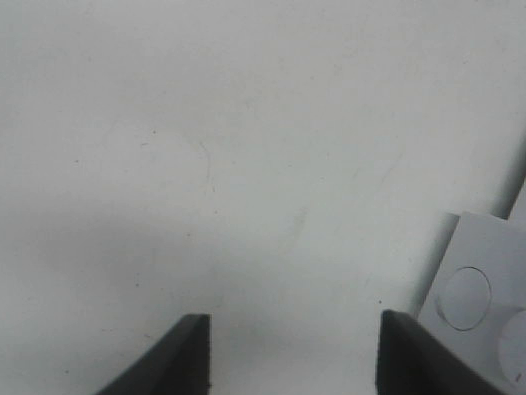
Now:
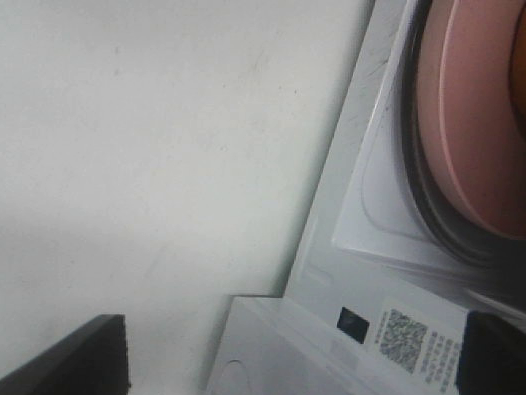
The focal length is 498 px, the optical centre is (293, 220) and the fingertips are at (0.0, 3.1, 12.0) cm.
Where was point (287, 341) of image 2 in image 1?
out of view
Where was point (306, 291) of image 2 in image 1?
out of view
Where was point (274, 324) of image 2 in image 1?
[522, 229]
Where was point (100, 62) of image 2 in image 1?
out of view
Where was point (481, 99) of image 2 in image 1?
out of view
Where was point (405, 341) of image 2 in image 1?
out of view
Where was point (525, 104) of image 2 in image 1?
out of view
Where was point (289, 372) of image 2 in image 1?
out of view
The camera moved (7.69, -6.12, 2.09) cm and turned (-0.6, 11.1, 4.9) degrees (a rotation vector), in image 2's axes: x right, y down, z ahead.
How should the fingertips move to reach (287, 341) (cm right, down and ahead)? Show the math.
In image 1: out of view, so can't triangulate
Depth by eye ≈ 24.6 cm
Right of the camera = (x − centre x) × depth / focal length = (287 − 293) × 24.6 / 498 = -0.3 cm
Down from the camera = (y − centre y) × depth / focal length = (341 − 220) × 24.6 / 498 = 6.0 cm
Offset = (right, down, depth) − fingertips = (-0.3, 6.0, 24.6) − (0.0, 3.1, 12.0) = (-0.3, 2.9, 12.6) cm
Between the fingers? no
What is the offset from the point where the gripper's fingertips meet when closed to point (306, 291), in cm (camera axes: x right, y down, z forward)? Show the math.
In image 1: out of view, so can't triangulate
Depth by eye ≈ 27.6 cm
Right of the camera = (x − centre x) × depth / focal length = (306 − 293) × 27.6 / 498 = 0.7 cm
Down from the camera = (y − centre y) × depth / focal length = (291 − 220) × 27.6 / 498 = 3.9 cm
Offset = (right, down, depth) − fingertips = (0.7, 3.9, 27.6) − (0.0, 3.1, 12.0) = (0.7, 0.8, 15.6) cm
Between the fingers? no
